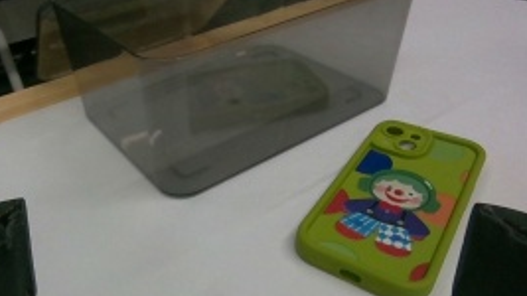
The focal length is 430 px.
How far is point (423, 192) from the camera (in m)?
0.264
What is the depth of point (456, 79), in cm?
38.6
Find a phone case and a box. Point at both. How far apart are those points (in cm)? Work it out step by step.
Phone case: pixel (379, 225), depth ≈ 24.4 cm
Box: pixel (229, 56), depth ≈ 24.1 cm
Gap in the image plane ≈ 12.9 cm
Depth gap = 24.4 − 24.1 = 0.3 cm
Total distance = √(gap in the image plane² + depth gap²) = √(12.9² + 0.3²) = 12.9 cm
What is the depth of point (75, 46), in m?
0.314
